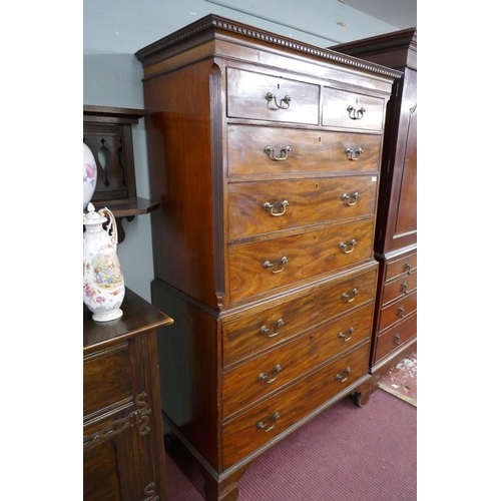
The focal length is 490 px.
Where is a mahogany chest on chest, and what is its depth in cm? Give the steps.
Position in the image: (261, 231)
Edges: (236, 496), (265, 31)
Size in pixels = √((265 − 236)² + (496 − 31)²) = 466 px
Physical size ≈ 187.9 cm
Distance from the camera = focal length × physical size / size in pixels = 490 × 187.9 / 466 = 197.6 cm
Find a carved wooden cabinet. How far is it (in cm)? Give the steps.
Position in the image: (395, 202)
Edges: (374, 386), (398, 31)
Size in pixels = √((398 − 374)² + (386 − 31)²) = 356 px
Physical size ≈ 187.8 cm
Distance from the camera = focal length × physical size / size in pixels = 490 × 187.8 / 356 = 258.5 cm
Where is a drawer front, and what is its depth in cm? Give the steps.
Position in the image: (293, 318)
Edges: (222, 348), (375, 282)
Size in pixels = √((375 − 222)² + (348 − 282)²) = 167 px
Physical size ≈ 70.7 cm
Distance from the camera = focal length × physical size / size in pixels = 490 × 70.7 / 167 = 207.4 cm
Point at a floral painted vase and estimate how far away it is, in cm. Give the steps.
Position in the image: (101, 266)
Edges: (91, 203), (106, 321)
Size in pixels = √((106 − 91)² + (321 − 203)²) = 119 px
Physical size ≈ 38.8 cm
Distance from the camera = focal length × physical size / size in pixels = 490 × 38.8 / 119 = 159.8 cm
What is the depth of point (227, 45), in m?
1.624
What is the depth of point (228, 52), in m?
1.632
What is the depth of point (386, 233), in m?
2.547
